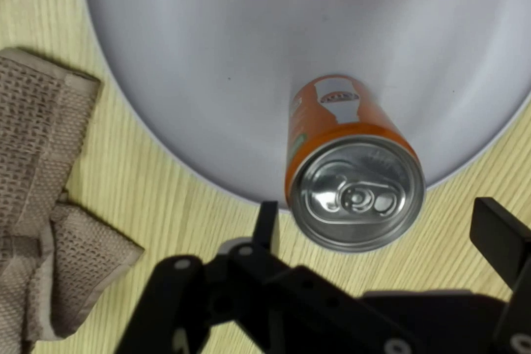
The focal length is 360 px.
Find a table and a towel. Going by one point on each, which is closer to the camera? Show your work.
Table: pixel (152, 211), depth ≈ 26.3 cm
Towel: pixel (34, 142), depth ≈ 22.3 cm
Comparison: 22.3 < 26.3
Closer: towel
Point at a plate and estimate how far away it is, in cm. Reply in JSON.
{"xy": [211, 108], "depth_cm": 22.9}
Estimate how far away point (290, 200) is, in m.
0.142
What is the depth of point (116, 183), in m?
0.253
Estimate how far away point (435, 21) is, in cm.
21.3
